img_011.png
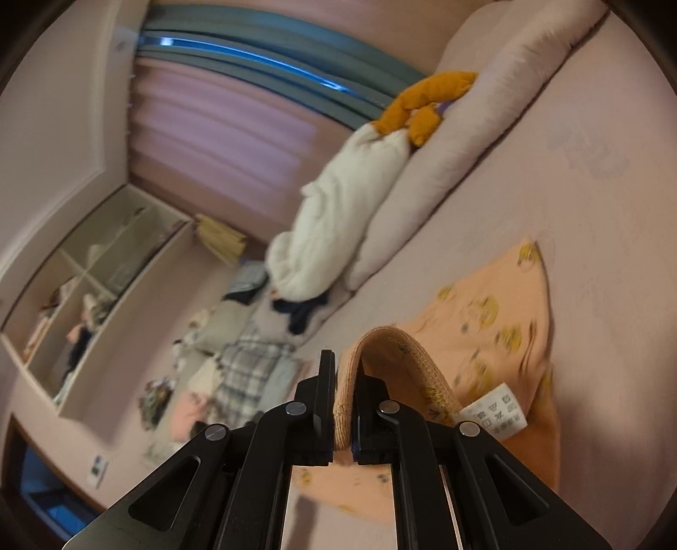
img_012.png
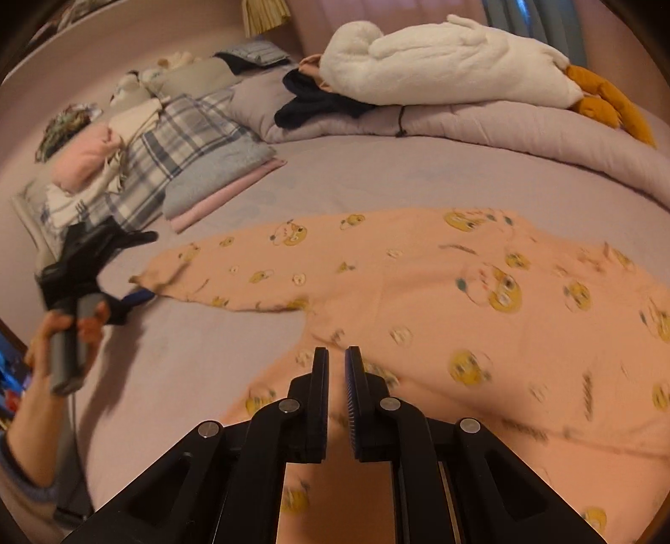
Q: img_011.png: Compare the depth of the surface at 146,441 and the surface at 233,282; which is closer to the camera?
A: The surface at 146,441
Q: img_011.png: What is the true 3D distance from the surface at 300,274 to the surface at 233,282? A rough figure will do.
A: 107cm
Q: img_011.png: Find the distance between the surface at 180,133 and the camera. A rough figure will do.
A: 126cm
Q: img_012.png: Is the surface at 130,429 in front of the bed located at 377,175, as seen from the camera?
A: Yes
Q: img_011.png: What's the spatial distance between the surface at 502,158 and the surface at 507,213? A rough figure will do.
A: 11cm
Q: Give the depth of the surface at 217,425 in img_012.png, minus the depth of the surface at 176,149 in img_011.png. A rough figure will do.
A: -126cm
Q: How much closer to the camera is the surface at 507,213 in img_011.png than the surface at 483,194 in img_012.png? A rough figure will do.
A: 5cm
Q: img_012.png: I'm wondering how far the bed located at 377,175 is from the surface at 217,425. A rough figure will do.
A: 38cm
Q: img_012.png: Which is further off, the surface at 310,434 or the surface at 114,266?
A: The surface at 114,266
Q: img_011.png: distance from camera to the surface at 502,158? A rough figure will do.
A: 26cm
